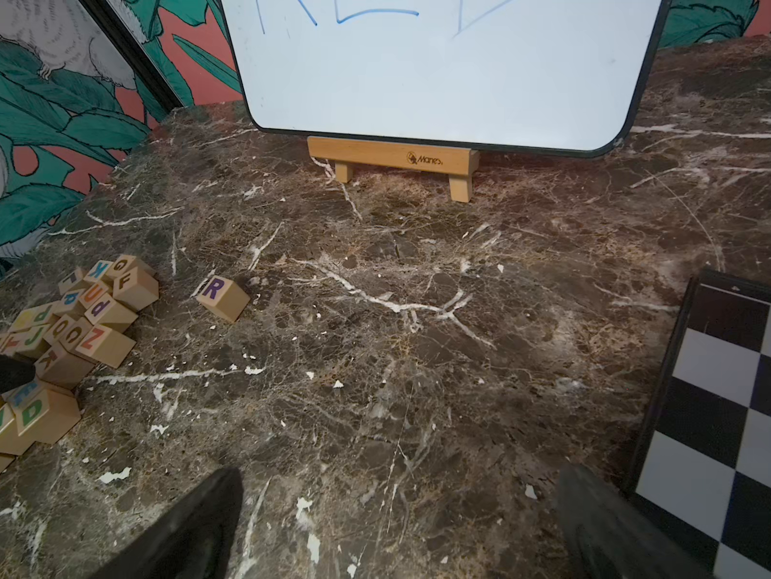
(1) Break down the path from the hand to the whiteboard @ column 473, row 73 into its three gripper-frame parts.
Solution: right 6.4 centimetres, up 12.3 centimetres, forward 25.8 centimetres
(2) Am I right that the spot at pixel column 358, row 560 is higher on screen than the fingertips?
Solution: no
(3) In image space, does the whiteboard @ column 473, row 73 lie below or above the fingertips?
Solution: above
